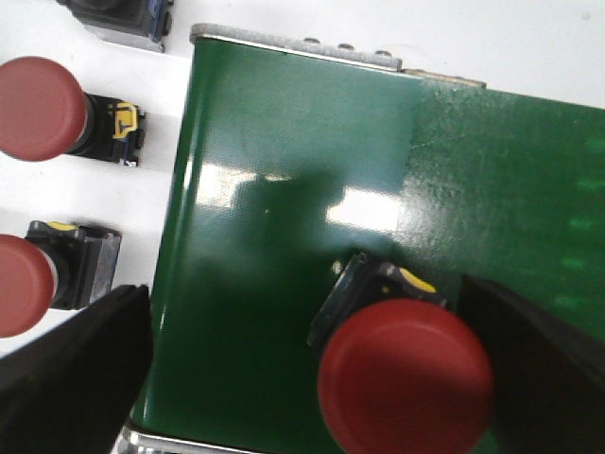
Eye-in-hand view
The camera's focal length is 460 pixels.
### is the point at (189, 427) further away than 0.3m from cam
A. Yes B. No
B. No

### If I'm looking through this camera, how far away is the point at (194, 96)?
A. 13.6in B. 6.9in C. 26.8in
B. 6.9in

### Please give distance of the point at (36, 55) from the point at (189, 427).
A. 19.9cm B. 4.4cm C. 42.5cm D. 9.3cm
A. 19.9cm

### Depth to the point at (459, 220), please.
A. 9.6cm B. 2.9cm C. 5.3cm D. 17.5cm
D. 17.5cm

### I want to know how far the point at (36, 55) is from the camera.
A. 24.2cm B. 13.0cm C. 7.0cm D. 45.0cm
A. 24.2cm

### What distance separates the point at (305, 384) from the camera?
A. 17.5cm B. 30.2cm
A. 17.5cm

